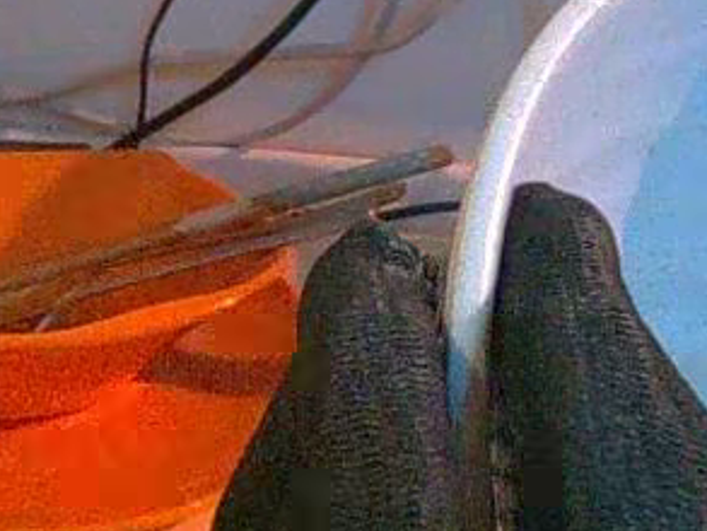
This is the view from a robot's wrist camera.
what's the real distance the point at (34, 430) to the point at (703, 416)
[centimeters]
31.1
I need to know: is the point at (536, 365) over 20 cm from the camera?
No.
What distance is the point at (34, 430) from the camera at (centimeters)?
34.4
